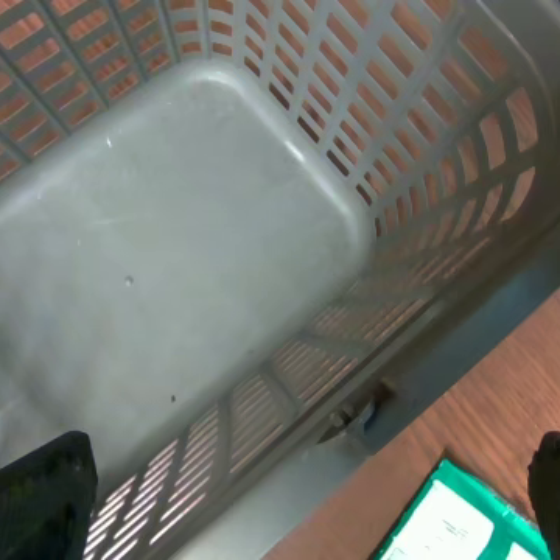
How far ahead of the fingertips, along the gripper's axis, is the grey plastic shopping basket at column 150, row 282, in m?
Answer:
0.292 meters
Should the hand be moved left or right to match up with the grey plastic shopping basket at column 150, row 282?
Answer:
left
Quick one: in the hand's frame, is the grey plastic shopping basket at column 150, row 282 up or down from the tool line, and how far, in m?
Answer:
0.107 meters down
